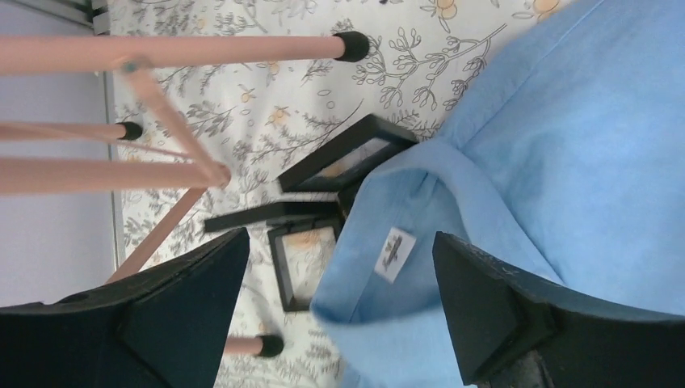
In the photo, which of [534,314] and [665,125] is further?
[665,125]

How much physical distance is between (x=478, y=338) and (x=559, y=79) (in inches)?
6.37

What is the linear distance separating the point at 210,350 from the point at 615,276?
0.205 meters

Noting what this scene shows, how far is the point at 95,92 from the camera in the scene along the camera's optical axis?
454 millimetres

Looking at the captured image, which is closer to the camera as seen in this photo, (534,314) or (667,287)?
(534,314)

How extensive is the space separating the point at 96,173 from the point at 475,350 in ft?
0.702

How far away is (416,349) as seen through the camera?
0.682 feet

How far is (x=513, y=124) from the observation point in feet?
0.675

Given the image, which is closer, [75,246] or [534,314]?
[534,314]

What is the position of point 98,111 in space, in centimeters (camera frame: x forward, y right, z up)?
(45.9, -32.8, 11.5)

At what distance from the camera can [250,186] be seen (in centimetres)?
30.4

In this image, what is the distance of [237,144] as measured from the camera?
0.308 m

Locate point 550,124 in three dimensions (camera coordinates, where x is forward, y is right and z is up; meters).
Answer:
(0.196, 0.117, 0.041)

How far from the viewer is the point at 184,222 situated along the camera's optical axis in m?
0.347

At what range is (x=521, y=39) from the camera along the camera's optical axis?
0.640ft

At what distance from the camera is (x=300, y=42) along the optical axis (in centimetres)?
20.3

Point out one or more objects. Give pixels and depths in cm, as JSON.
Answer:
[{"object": "shirt", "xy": [565, 161], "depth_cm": 19.5}]

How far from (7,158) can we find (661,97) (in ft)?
1.052
